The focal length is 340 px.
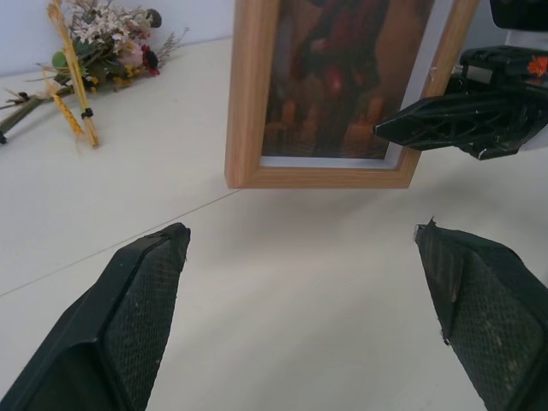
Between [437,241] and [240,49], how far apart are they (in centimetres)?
13.1

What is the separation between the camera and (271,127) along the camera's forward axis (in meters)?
0.196

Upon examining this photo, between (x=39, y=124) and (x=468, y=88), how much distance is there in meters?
0.434

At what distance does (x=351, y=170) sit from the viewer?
212mm

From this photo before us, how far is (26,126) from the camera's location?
0.384 metres

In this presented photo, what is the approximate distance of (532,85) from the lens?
0.177 metres

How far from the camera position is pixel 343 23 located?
17.4 centimetres

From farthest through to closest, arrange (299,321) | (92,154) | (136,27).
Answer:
(136,27) > (92,154) > (299,321)

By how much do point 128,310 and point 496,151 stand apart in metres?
0.224

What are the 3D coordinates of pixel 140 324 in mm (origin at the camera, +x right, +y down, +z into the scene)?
(-28, 25, 70)

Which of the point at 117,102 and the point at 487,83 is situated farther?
the point at 117,102

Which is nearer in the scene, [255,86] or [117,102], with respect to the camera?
[255,86]

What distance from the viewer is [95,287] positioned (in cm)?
6.6

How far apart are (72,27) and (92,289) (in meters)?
0.495

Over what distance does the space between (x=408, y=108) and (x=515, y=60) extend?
0.058 meters

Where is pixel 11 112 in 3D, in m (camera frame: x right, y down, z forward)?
(-0.340, -0.123, 0.432)

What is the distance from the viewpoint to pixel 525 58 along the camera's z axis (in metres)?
0.177

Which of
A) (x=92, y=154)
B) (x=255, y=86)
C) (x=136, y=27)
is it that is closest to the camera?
(x=255, y=86)

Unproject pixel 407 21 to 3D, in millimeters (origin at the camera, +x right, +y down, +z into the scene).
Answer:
(72, -100, 181)

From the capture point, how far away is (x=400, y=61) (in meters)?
0.192

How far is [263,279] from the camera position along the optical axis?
251 millimetres

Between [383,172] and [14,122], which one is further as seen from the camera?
[14,122]

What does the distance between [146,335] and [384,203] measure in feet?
1.006
